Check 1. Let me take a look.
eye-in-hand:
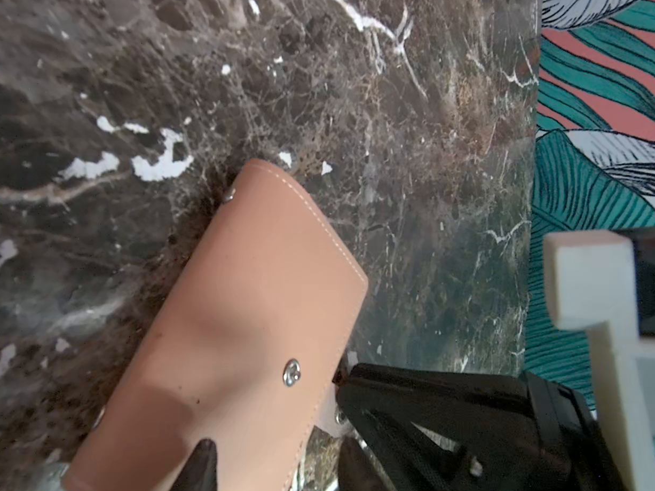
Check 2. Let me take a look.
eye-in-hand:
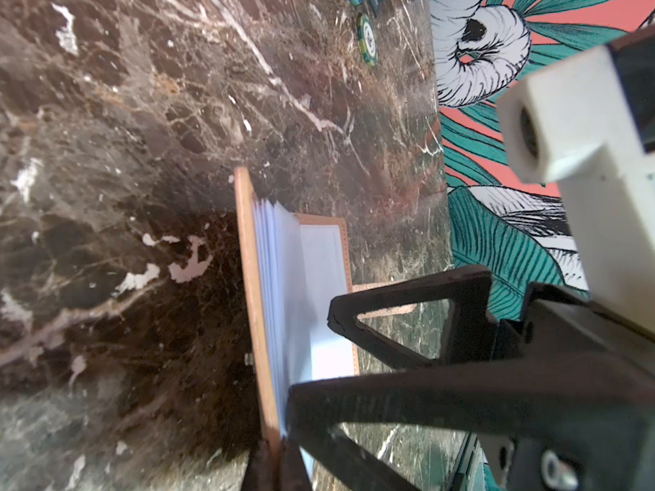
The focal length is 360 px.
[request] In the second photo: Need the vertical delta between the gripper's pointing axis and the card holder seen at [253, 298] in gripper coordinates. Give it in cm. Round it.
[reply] up: 3 centimetres
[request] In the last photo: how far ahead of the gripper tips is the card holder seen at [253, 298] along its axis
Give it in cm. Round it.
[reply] 2 centimetres
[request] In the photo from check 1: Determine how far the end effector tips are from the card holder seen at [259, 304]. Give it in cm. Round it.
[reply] 4 centimetres
